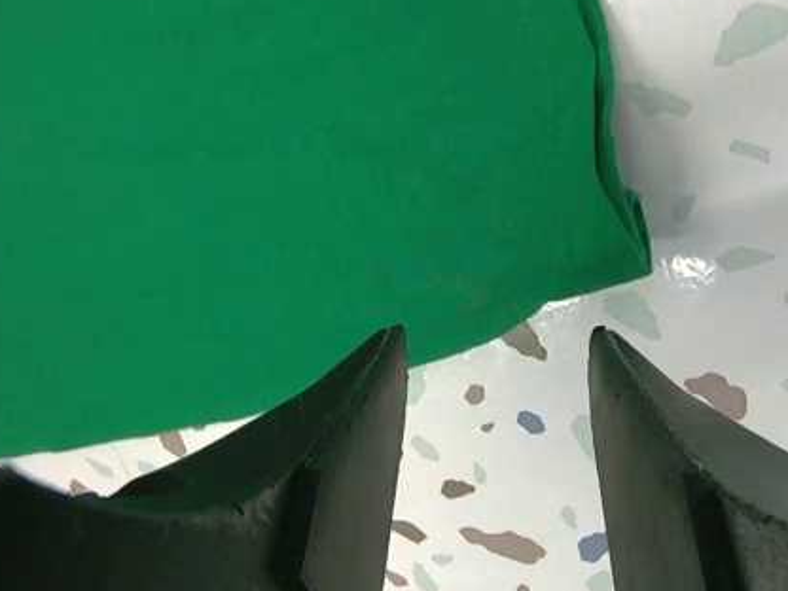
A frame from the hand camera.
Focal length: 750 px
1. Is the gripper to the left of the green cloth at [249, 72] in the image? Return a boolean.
false
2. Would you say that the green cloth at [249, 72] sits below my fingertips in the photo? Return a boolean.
False.
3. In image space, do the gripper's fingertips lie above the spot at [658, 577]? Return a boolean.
True.
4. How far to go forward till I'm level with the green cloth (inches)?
Roughly 4.5 inches ahead of the tips.
